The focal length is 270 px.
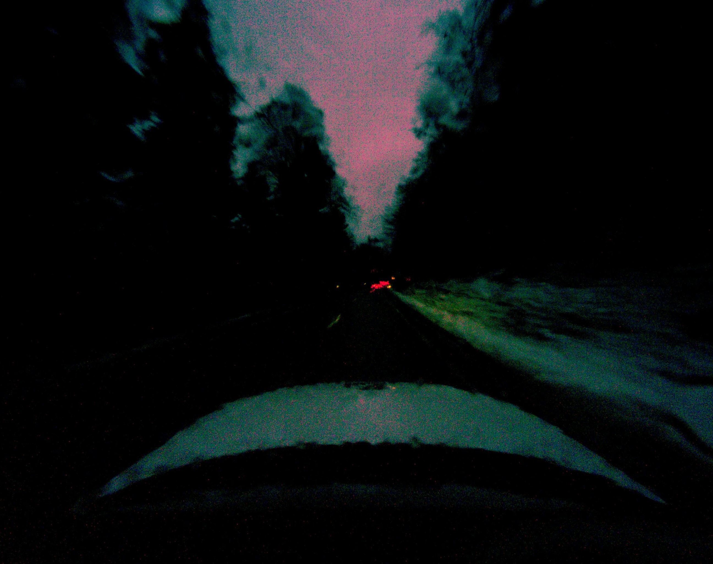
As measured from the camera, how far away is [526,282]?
28.2 ft

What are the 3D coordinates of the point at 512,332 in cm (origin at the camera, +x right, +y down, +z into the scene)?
(396, 134, 700)

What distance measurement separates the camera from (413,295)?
21.5 metres

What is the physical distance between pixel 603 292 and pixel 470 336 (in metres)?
2.91

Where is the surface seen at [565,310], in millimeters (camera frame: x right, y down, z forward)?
(4743, 692, 6185)

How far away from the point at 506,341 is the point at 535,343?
2.12ft

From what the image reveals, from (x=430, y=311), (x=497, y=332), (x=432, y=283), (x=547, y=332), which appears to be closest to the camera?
(x=547, y=332)

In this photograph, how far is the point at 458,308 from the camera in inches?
435

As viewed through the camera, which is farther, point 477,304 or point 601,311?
point 477,304

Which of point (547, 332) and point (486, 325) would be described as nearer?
point (547, 332)

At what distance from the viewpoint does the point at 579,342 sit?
5.07 meters

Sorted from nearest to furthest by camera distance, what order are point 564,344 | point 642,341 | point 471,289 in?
1. point 642,341
2. point 564,344
3. point 471,289

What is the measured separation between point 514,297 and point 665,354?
4588mm

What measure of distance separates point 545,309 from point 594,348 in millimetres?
2315

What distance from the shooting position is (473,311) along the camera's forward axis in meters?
9.87

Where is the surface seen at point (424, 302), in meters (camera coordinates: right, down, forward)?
(3.93, 1.35, 16.59)

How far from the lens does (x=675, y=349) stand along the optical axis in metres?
3.81

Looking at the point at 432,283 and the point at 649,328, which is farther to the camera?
the point at 432,283

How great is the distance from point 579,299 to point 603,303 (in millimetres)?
628

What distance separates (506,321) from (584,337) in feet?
8.35

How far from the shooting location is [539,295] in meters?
7.62

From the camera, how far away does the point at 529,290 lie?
8.17m

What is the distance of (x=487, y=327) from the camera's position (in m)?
7.98
